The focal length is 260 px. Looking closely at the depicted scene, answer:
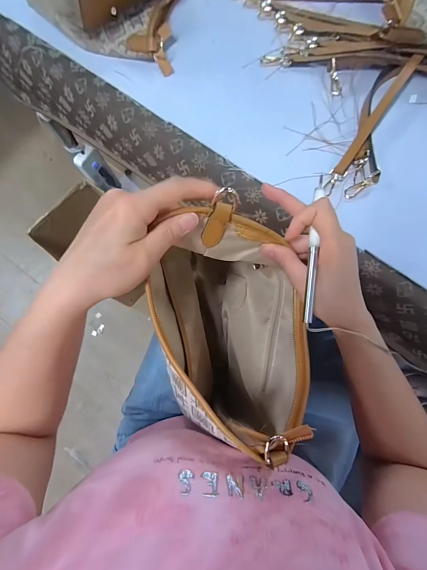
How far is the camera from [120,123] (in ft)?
1.471

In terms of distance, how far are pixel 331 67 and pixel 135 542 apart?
0.595 metres

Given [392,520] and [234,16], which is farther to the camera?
[234,16]

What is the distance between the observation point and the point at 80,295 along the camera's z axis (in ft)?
0.717

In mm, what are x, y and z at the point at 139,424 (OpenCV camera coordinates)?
(-115, 224, 411)

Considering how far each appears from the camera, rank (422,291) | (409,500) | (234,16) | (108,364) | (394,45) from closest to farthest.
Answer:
(409,500)
(422,291)
(394,45)
(234,16)
(108,364)

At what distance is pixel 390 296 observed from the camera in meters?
0.337

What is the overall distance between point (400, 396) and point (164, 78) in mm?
556

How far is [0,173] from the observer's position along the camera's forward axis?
1300 millimetres

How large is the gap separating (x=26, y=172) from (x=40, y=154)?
10.6 centimetres

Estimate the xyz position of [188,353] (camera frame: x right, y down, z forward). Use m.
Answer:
(-0.027, 0.082, 0.301)

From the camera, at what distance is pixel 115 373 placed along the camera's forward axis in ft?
3.526

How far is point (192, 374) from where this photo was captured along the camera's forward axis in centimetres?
30.3

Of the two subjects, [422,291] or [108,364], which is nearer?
[422,291]

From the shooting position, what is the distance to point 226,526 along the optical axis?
17.5 cm

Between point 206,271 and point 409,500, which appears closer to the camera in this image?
point 409,500

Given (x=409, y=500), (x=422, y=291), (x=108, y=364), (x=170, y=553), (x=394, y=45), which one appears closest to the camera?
(x=170, y=553)

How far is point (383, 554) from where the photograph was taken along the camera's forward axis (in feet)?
0.598

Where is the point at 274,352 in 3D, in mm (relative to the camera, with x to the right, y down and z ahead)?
(78, 86, 316)

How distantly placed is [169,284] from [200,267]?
118 millimetres

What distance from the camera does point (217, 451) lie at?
24.2cm

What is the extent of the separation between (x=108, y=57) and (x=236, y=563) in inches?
24.83

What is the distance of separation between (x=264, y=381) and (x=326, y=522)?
0.486ft
